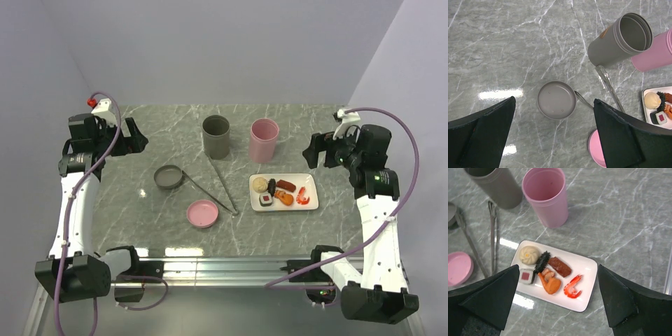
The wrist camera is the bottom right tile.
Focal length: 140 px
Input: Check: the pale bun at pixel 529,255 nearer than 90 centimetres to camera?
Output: Yes.
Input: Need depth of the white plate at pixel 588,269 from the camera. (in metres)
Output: Roughly 0.401 metres.
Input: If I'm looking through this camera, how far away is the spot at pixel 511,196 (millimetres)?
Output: Roughly 444 millimetres.
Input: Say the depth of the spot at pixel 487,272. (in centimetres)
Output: Roughly 45.0 centimetres.
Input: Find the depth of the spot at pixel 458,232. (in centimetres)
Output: Roughly 49.0 centimetres.
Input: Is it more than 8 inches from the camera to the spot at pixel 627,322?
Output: No.
